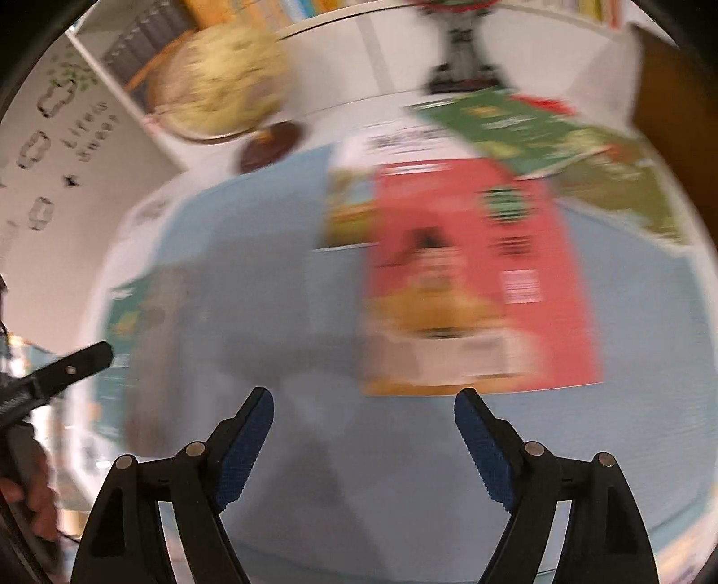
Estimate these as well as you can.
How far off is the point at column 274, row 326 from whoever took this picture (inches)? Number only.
9.3
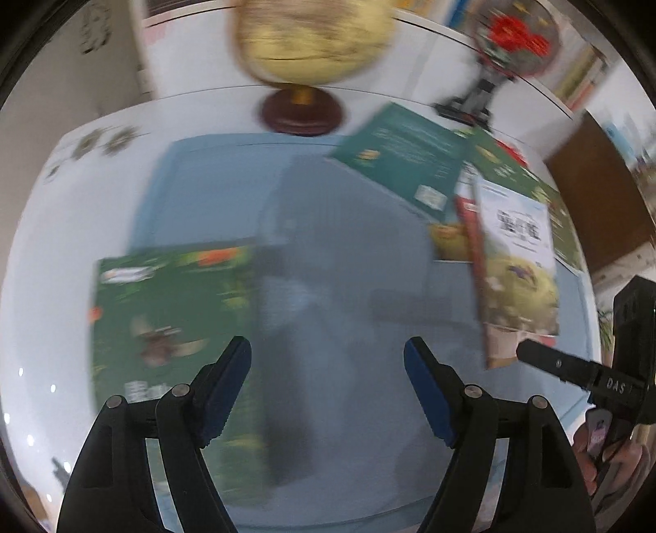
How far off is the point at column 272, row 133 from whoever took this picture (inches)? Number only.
12.1
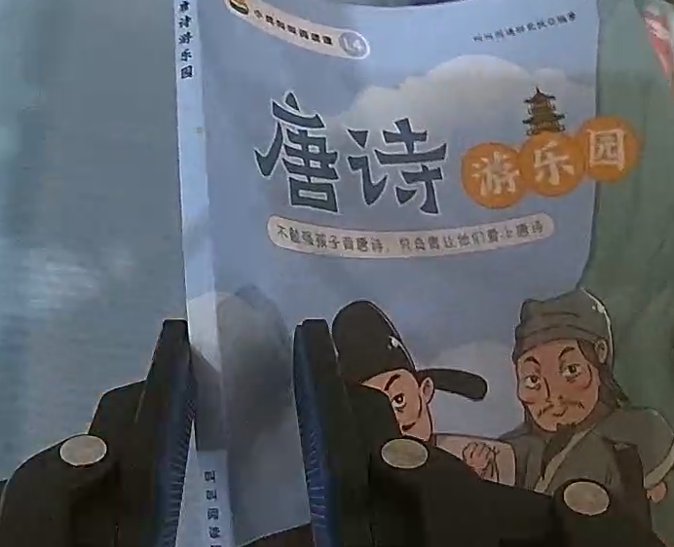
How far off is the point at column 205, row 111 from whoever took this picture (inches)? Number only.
4.9
